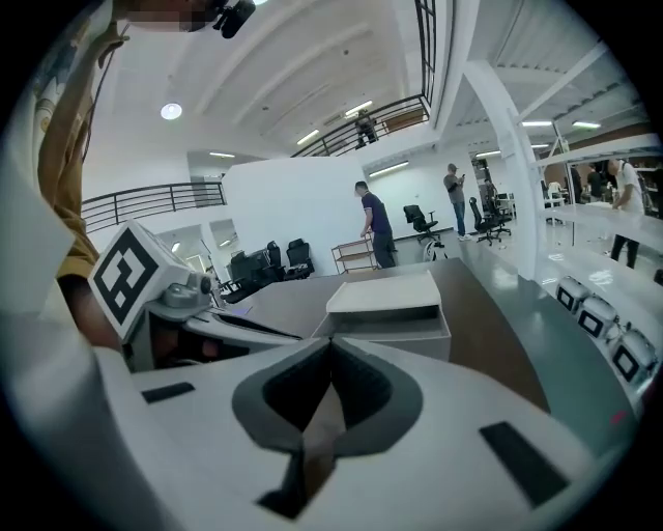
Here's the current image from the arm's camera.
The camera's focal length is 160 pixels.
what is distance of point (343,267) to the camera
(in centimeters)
322.0

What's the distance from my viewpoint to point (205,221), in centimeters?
374.7

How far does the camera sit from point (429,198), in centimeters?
446.4

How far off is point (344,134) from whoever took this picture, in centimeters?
385.1

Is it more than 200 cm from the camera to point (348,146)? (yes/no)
Yes

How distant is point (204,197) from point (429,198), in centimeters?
742.5

